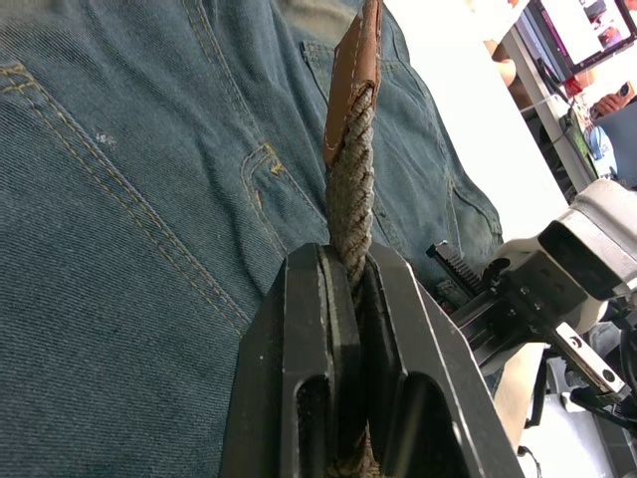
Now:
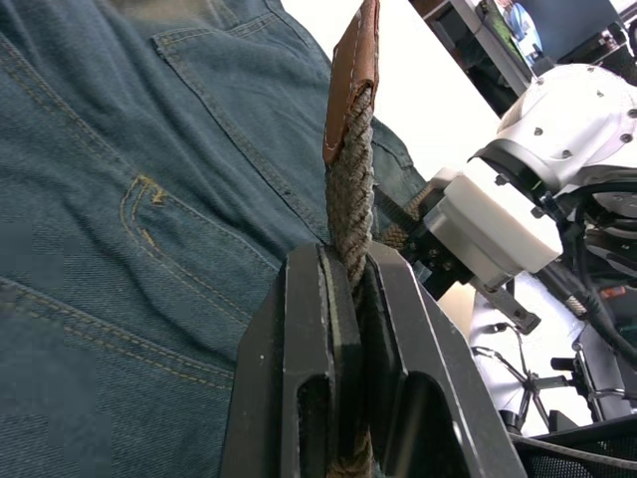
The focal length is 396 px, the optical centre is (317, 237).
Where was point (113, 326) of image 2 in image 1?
[202, 267]
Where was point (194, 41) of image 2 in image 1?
[337, 57]
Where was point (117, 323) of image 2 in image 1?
[206, 266]
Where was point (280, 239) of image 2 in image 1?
hidden
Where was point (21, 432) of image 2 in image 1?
[93, 330]
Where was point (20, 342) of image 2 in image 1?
[122, 243]
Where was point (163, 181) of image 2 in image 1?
[283, 158]
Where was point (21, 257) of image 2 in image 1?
[148, 169]
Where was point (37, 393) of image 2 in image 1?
[118, 299]
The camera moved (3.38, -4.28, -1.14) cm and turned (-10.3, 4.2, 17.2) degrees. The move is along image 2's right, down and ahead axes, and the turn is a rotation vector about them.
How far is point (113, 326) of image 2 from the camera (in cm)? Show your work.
In image 1: (202, 267)
Lens distortion: small
Without the rotation = (202, 267) rotated by (10.3, -4.2, -17.2) degrees = (175, 234)
Parallax in y = 234 - 326 = -92 px
Pixels from centre = 234 - 237 = -3 px
Depth = (focal length * move down - pixels from centre * move ahead) / parallax = (396 * (-4.28) - (-3) * (-1.14)) / (-92) = (-1694.88 - 3.42) / (-92) = -1698.3 / (-92) = 18.5 cm
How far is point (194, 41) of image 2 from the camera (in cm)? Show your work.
In image 1: (337, 57)
Lens distortion: small
Without the rotation = (337, 57) rotated by (10.3, -4.2, -17.2) degrees = (237, -31)
Parallax in y = -31 - 41 = -72 px
Pixels from centre = -31 - 237 = -268 px
Depth = (focal length * move down - pixels from centre * move ahead) / parallax = (396 * (-4.28) - (-268) * (-1.14)) / (-72) = (-1694.88 - 305.52) / (-72) = -2000.4 / (-72) = 27.8 cm
